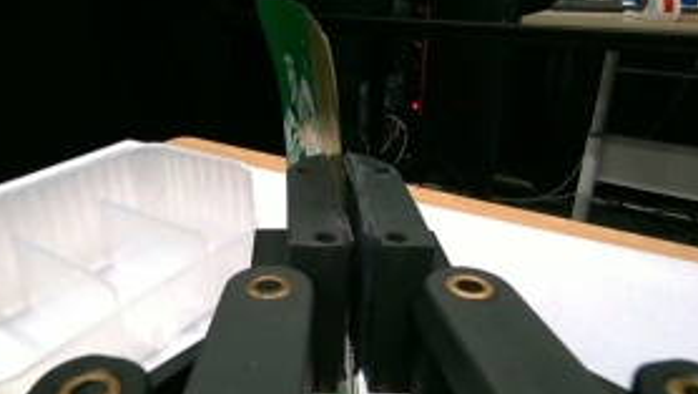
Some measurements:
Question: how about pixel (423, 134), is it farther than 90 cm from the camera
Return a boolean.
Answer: true

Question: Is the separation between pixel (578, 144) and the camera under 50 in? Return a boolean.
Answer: false

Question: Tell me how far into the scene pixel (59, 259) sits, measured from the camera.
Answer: That's 33.8 cm.

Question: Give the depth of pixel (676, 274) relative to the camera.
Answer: Pixel (676, 274) sits about 45.6 cm away.

